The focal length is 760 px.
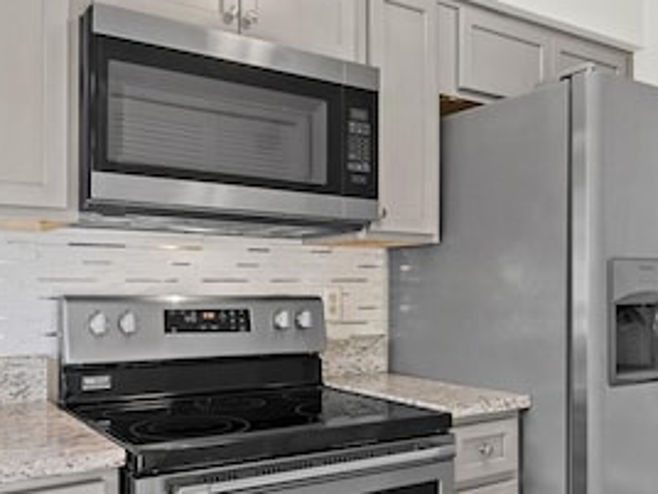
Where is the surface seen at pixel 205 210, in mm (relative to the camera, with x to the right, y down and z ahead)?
(-305, -87, 1872)

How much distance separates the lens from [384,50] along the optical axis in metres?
2.30

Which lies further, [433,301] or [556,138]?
[433,301]

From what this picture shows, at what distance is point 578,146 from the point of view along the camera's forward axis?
202cm

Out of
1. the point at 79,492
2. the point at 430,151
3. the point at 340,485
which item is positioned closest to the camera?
the point at 79,492

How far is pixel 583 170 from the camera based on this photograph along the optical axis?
6.58ft

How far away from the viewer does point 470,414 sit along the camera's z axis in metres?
1.98

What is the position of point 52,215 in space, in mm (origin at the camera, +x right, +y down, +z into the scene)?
(-634, -70, 1744)

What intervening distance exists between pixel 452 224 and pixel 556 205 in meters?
0.41

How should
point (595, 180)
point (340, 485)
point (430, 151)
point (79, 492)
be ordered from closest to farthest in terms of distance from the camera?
point (79, 492) < point (340, 485) < point (595, 180) < point (430, 151)

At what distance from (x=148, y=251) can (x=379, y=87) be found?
2.67 ft

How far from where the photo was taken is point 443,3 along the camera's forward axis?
8.08 feet

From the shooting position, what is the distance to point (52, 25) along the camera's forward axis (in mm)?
1756

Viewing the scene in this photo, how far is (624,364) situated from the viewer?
210cm

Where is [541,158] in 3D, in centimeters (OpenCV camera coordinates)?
(59, -24, 212)

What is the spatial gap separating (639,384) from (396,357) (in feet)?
2.77

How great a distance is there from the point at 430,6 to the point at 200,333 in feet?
4.05

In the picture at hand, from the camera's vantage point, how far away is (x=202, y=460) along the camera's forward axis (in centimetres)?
147

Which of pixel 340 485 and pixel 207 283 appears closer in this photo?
pixel 340 485

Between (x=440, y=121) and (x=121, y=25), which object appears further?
(x=440, y=121)

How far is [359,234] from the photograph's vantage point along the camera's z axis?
7.53ft

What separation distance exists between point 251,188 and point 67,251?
546 mm

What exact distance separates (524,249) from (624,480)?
0.68 meters
